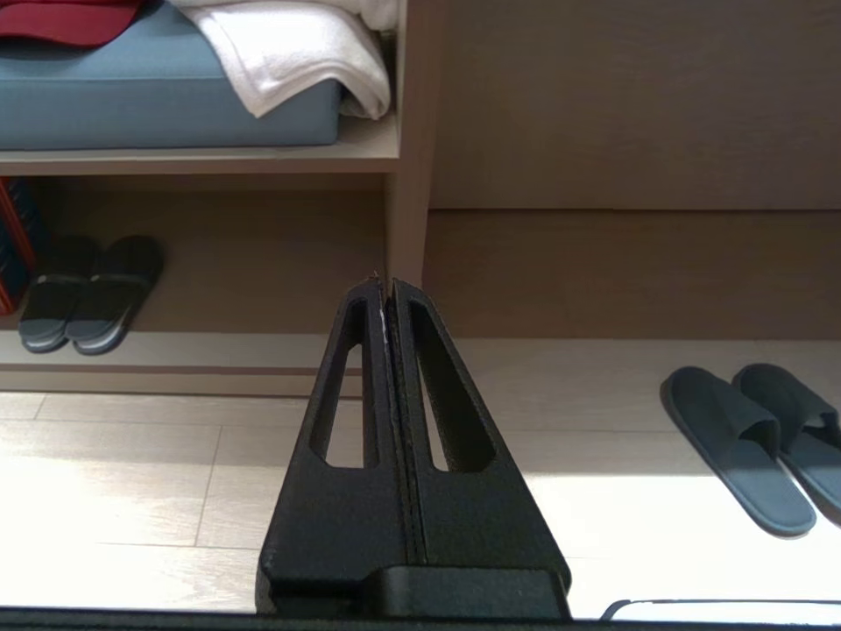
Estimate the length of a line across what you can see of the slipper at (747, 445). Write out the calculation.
True size ≈ 11.0 cm
Opposite edges: (715, 472), (777, 421)
Size in the image = √((777 - 715)² + (472 - 421)²) = 80 px
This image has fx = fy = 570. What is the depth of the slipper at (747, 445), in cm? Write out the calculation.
Distance = focal length · true size / size in the image = 570 · 11.0 / 80 = 78.4 cm
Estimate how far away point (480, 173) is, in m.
1.214
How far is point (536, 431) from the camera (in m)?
0.872
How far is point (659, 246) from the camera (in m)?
1.160
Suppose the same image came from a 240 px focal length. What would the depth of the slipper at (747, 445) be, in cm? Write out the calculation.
Distance = focal length · true size / size in the image = 240 · 11.0 / 80 = 33.0 cm
